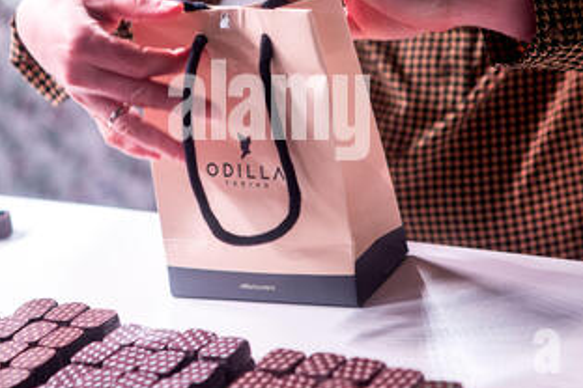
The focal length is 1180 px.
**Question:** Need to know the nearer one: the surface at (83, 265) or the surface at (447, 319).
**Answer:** the surface at (447, 319)

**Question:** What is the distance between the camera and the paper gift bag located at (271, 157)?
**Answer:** 69.4 centimeters

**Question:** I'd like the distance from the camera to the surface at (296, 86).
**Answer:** 67.8 centimeters

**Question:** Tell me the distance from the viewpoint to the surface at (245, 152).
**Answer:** 70.0 centimeters

